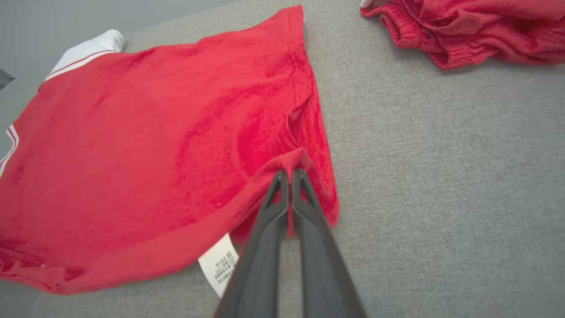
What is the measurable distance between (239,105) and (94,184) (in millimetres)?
171

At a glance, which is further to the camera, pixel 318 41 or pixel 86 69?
pixel 86 69

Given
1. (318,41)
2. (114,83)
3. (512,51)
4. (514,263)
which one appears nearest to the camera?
(514,263)

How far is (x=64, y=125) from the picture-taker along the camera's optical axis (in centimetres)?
26.3

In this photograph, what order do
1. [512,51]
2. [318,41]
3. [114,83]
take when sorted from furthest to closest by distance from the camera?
[114,83], [318,41], [512,51]

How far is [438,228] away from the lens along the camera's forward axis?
153 millimetres

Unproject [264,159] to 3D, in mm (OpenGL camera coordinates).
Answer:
(-15, -1, -188)

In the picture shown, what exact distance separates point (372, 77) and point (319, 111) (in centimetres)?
6.6

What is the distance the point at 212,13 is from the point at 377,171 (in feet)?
1.149

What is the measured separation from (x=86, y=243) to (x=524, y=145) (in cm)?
38.2

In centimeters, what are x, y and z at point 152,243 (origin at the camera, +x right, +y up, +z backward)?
(-10.9, -7.1, -18.1)

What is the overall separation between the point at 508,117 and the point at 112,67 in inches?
17.25

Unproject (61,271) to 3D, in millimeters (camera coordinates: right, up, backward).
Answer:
(-196, -100, -182)

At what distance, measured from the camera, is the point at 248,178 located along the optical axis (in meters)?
0.183

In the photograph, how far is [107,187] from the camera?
0.214 metres

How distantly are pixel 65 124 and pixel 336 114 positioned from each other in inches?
12.96

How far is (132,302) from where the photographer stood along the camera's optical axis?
0.176 m

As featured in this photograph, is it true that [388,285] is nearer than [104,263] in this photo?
Yes

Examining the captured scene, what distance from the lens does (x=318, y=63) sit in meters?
0.233

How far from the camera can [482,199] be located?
154 mm

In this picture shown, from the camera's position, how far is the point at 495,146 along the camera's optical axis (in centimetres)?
16.5

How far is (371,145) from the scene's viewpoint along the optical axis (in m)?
0.183

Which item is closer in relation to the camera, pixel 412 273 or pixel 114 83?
pixel 412 273
